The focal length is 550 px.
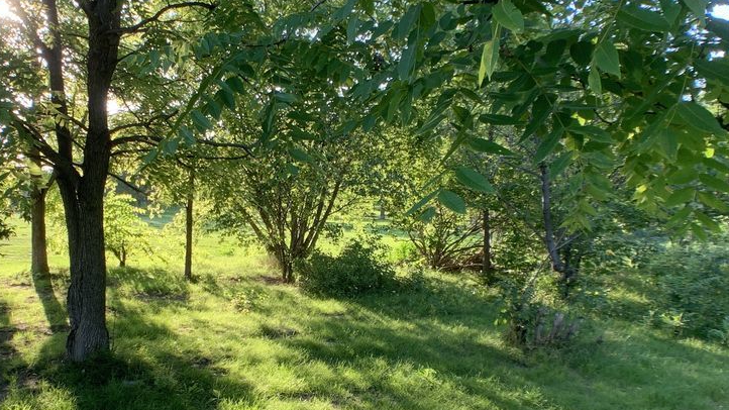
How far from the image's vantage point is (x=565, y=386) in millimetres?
7378

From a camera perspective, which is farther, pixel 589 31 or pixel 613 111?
pixel 613 111

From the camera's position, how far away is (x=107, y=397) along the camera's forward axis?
18.7 feet

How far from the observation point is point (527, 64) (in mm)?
1723

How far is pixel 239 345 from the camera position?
8107mm

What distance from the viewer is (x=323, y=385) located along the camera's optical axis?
6.70 meters

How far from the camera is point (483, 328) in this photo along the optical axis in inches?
395

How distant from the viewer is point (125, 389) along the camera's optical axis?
232 inches

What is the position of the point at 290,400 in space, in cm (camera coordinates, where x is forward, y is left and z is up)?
(617, 88, -226)

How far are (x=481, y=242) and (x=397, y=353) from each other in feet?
24.3

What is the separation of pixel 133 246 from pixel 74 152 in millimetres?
5218

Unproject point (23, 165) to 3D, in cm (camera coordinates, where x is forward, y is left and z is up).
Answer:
(676, 452, 54)

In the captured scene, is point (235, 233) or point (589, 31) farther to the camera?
point (235, 233)

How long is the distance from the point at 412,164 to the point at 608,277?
380cm

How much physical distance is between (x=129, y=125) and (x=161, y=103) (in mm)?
473

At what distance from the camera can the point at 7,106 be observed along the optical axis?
13.5 ft

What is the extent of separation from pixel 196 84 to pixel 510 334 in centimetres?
620

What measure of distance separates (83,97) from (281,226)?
20.4 ft

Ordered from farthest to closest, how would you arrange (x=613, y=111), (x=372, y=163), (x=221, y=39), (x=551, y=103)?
(x=372, y=163) > (x=613, y=111) > (x=221, y=39) > (x=551, y=103)

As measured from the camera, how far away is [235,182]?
26.4 ft

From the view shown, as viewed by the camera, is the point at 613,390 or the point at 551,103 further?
the point at 613,390

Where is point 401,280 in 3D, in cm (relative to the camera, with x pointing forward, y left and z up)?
(1330, -79, -181)

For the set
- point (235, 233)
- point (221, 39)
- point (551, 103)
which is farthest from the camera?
point (235, 233)
